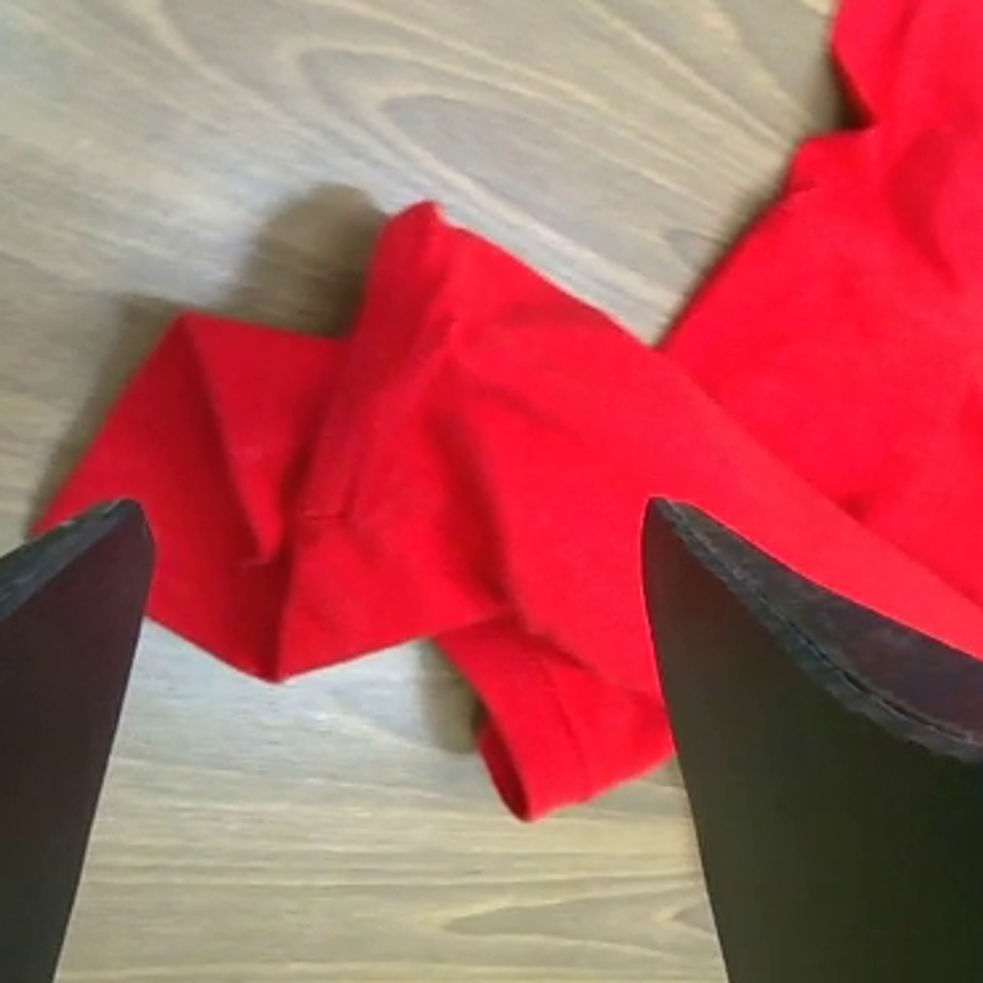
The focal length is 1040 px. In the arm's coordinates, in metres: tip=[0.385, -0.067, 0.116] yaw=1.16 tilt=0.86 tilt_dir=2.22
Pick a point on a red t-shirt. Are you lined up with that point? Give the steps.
Red t-shirt: at (588, 474)
Spot straight below the gripper: (210, 425)
Offset right in the picture ≈ 0.087 m
Offset up in the picture ≈ -0.017 m
Picture right, in the arm's axes = (cos(yaw), sin(yaw)) = (cos(1.16), sin(1.16)) = (0.399, 0.917)
Picture up, in the arm's axes = (-sin(yaw), cos(yaw)) = (-0.917, 0.399)
Move = offset right × picture right + offset up × picture up = 0.087 × (0.399, 0.917) + (-0.017) × (-0.917, 0.399) = (0.050, 0.073) m
New position = tip + move = (0.385, -0.067) + (0.050, 0.073) = (0.435, 0.006) m
Distance to move = √(0.050² + 0.073²) = 0.088 m
Lined up (within 0.02 m)? 0.088 ≥ 0.02, so no
